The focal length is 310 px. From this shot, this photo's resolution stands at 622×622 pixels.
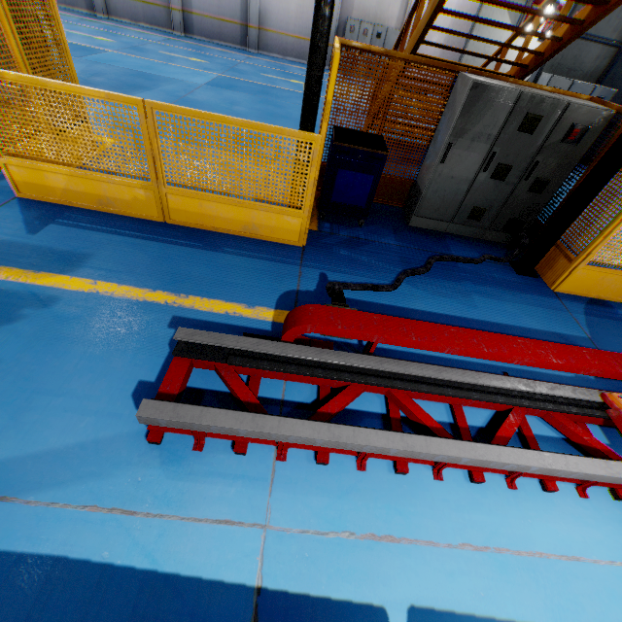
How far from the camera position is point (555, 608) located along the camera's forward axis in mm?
2084

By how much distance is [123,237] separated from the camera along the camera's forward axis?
405cm

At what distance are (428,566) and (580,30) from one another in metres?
7.05

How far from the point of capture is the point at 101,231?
13.3 ft

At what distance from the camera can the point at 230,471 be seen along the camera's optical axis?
233 cm

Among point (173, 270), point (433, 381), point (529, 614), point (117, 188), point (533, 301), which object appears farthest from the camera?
point (533, 301)

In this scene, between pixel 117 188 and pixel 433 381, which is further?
pixel 117 188

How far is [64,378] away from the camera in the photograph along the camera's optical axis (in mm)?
2619

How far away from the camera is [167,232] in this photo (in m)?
4.29

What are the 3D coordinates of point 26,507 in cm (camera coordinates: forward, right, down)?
(199, -182, 126)

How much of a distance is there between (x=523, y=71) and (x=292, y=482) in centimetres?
771

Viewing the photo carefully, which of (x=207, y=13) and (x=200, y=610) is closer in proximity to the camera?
(x=200, y=610)

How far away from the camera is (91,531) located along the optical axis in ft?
6.45

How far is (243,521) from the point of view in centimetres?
213

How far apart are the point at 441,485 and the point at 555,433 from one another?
57.3 inches

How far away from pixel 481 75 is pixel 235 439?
5959 millimetres

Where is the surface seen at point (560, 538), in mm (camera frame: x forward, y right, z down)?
(2393, 1918, 1753)

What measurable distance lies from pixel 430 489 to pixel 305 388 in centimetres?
130

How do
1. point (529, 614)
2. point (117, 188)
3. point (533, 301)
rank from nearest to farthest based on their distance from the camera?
point (529, 614)
point (117, 188)
point (533, 301)

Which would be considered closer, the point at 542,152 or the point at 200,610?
the point at 200,610

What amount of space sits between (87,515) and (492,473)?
3068 mm

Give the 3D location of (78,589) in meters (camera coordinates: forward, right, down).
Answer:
(1.78, -1.33, 1.59)

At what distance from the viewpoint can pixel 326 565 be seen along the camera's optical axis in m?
2.04
